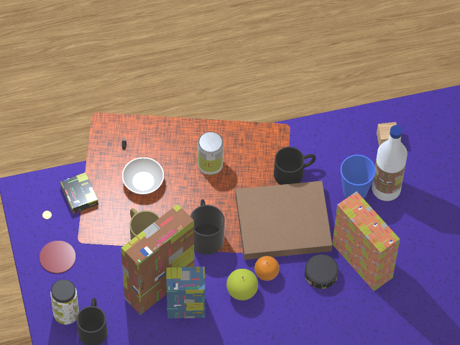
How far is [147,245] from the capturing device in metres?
4.885

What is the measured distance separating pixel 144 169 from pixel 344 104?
1038mm

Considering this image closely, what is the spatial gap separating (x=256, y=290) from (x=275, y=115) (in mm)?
1124

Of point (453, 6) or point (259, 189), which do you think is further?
point (453, 6)

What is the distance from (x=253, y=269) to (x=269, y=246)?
7.2 cm

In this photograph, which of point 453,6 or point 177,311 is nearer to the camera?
point 177,311

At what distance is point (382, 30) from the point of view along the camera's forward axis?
6.281 meters

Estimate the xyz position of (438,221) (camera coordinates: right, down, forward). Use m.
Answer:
(0.543, 0.128, 5.251)

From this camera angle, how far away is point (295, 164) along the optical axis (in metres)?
5.322

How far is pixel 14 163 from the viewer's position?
237.53 inches

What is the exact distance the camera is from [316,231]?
17.036 ft

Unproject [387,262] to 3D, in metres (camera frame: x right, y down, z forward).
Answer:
(0.392, 0.225, 5.049)

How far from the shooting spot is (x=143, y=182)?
5.290 metres

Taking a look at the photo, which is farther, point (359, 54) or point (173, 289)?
point (359, 54)

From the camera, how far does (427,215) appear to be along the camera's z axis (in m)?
5.259

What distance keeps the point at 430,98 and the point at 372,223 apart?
0.575 m

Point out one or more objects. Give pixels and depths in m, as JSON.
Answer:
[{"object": "bottle", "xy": [389, 167], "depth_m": 5.122}]

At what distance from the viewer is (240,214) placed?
521.4cm
